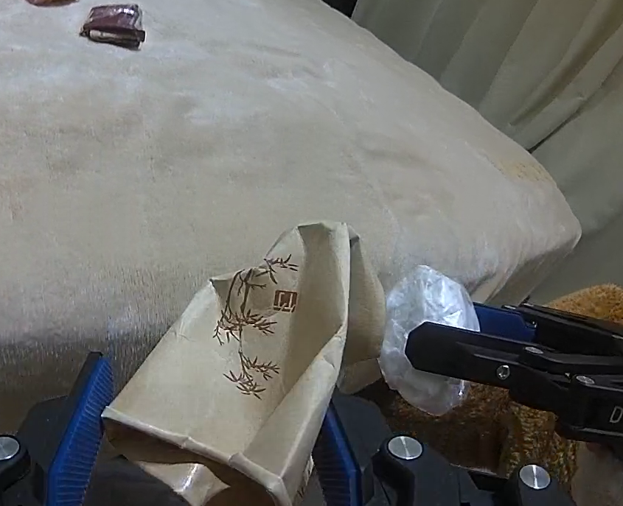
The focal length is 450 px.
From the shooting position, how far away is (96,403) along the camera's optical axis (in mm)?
97

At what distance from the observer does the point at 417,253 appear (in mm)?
375

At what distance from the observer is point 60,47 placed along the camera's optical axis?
289 millimetres

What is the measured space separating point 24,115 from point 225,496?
0.233m

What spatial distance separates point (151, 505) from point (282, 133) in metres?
0.443

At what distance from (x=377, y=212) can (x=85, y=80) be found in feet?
0.798

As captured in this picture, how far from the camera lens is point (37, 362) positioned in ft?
0.571

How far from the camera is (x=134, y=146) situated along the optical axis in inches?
10.01

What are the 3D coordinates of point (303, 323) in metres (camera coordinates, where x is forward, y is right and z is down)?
(0.113, -0.002, 0.018)

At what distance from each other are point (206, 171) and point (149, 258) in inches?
3.26

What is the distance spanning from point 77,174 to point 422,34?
1.939m

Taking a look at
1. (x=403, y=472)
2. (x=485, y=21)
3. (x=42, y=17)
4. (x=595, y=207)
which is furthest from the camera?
(x=485, y=21)

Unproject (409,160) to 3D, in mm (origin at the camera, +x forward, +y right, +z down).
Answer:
(469, 106, -95)

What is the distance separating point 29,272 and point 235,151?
0.562 feet

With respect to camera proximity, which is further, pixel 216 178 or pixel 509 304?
pixel 509 304

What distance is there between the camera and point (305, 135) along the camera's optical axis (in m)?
0.367

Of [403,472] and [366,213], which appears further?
[366,213]

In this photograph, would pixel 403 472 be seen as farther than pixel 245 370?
No

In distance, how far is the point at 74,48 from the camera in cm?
29.9

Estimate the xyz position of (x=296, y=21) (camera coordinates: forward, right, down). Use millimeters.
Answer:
(745, -9, -413)

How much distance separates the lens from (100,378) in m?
0.104

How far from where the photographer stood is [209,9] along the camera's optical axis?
0.549 meters

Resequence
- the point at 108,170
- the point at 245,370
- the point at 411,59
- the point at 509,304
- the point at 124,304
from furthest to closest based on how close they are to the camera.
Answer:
the point at 411,59 → the point at 509,304 → the point at 108,170 → the point at 124,304 → the point at 245,370
